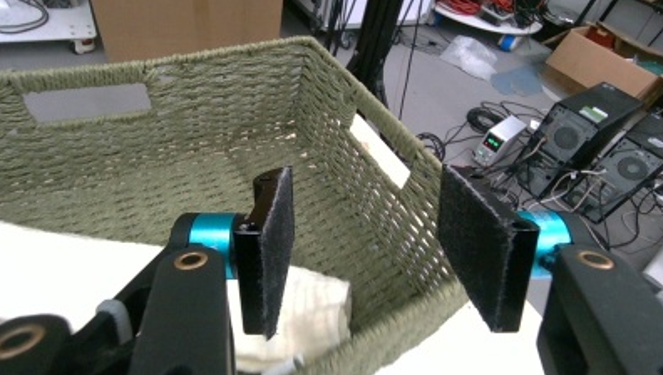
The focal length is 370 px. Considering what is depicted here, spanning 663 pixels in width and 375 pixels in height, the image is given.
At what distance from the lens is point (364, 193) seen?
0.326m

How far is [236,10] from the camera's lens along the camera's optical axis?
1.566 meters

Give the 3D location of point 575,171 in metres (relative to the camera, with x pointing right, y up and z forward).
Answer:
(0.866, 0.056, 1.289)

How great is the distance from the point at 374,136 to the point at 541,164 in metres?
1.166

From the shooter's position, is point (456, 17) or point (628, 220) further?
point (456, 17)

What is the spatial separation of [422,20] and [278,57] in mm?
2146

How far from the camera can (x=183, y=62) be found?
28.7 centimetres

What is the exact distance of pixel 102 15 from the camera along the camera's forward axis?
4.494 ft

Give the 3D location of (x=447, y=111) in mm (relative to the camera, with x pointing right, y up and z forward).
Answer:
(568, 372, 1772)

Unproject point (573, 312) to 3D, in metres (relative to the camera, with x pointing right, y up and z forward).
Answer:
(0.040, -0.021, 0.060)

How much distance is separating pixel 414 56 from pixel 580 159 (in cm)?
110.3

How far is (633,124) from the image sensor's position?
134.0cm

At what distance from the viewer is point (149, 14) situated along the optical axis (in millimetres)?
1430

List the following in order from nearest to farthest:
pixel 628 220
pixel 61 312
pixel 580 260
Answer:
pixel 580 260
pixel 61 312
pixel 628 220

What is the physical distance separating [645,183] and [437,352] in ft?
4.496

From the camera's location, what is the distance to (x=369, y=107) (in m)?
0.284

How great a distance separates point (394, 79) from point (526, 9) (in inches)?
50.83

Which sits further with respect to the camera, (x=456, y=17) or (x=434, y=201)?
(x=456, y=17)

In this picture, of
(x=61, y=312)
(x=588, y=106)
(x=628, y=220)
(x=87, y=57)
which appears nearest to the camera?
(x=61, y=312)

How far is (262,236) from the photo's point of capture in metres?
0.071

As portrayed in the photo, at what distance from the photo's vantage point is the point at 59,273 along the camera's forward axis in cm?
24.1

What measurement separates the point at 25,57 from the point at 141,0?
0.591 meters

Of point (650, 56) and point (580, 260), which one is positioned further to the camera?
point (650, 56)
